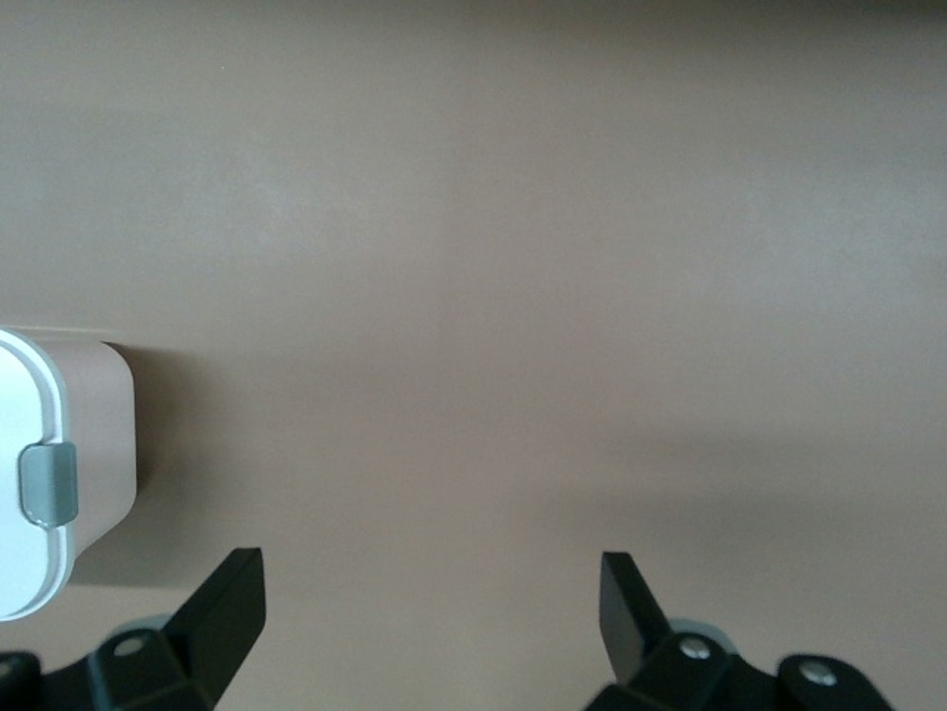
### How far must the fingertips go to be at the white lid?
40.0 cm

